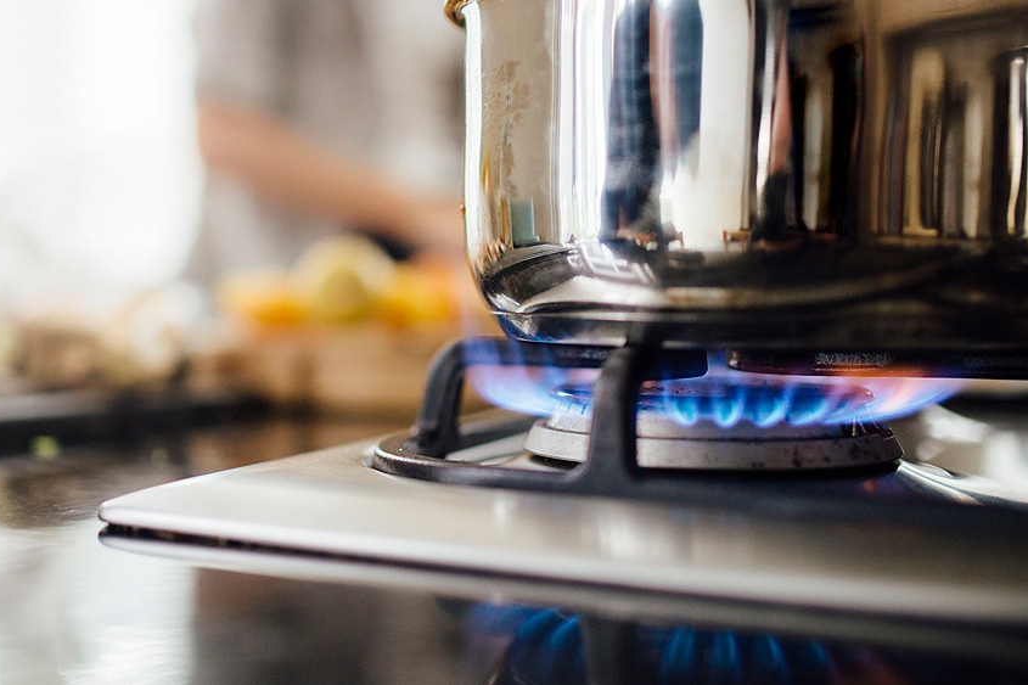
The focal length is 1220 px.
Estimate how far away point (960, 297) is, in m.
0.285
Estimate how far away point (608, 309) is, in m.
0.304
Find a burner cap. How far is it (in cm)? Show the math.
Location: (730, 427)
Opposite edges: (535, 424), (891, 434)
Size in pixels = sqrt((891 - 535)**2 + (434 - 424)**2) = 356 px
Real size ~ 9.0 cm
Depth = focal length * real size / size in pixels = 1220 * 9.0 / 356 = 30.8 cm
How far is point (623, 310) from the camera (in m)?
0.302
